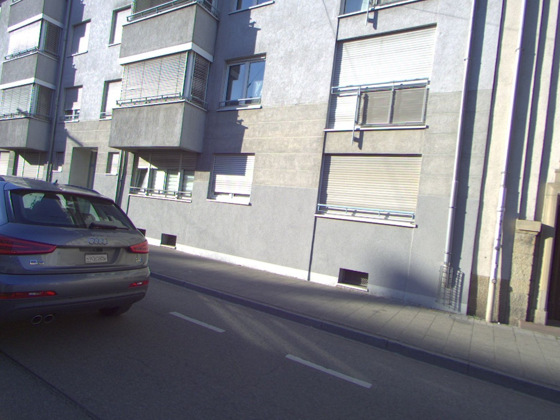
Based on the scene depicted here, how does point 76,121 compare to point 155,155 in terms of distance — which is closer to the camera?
point 155,155

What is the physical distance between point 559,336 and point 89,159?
1667 cm

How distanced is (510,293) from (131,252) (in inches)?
253

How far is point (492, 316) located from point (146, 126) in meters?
10.2

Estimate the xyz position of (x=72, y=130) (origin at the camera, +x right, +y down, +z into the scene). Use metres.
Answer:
(-8.74, -3.23, 14.74)

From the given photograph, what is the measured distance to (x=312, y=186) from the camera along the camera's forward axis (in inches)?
335

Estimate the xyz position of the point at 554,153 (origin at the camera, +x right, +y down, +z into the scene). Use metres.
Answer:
(4.97, -0.98, 6.22)

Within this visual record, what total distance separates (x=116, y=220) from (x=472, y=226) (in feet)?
20.2

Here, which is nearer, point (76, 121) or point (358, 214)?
point (358, 214)

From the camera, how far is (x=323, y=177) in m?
8.45

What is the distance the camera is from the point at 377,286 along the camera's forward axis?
7.43 metres

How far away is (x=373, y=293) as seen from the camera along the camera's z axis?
24.4 feet

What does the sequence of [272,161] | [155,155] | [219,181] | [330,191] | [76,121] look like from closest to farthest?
[330,191] < [272,161] < [219,181] < [155,155] < [76,121]

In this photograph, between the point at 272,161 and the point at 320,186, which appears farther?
the point at 272,161

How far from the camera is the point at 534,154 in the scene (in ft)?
20.7

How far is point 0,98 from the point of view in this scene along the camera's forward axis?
19.1 meters

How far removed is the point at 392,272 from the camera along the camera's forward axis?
24.0ft

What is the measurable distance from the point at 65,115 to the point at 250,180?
36.2ft

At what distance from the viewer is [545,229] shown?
6.13 meters

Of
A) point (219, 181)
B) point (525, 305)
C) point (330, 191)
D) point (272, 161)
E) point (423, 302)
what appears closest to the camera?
point (525, 305)

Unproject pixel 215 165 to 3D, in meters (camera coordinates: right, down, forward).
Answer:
(-1.94, -1.28, 10.42)

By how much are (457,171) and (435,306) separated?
8.54ft

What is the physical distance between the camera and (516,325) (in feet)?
20.0
